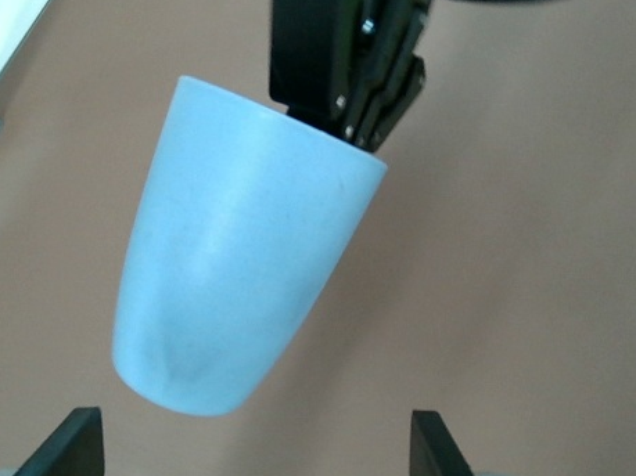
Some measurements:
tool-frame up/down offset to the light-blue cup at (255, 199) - 7 cm up.
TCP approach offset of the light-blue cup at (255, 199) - 8 cm.
